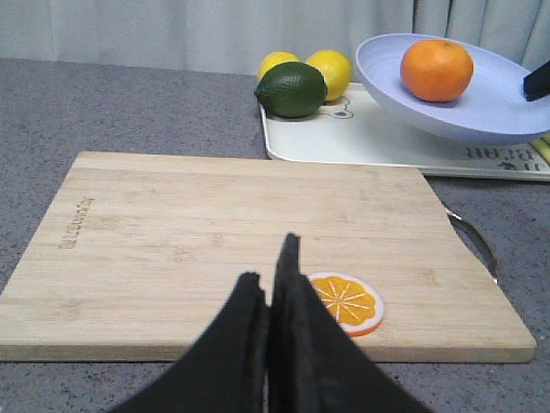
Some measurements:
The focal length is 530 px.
Depth comparison of point 90,161 and the plate at 471,103: the farther is the plate at 471,103.
In the depth comparison of point 384,212 and point 17,145, the closer one is point 384,212.
In camera coordinates, point 116,41 has a depth of 30.1 inches.
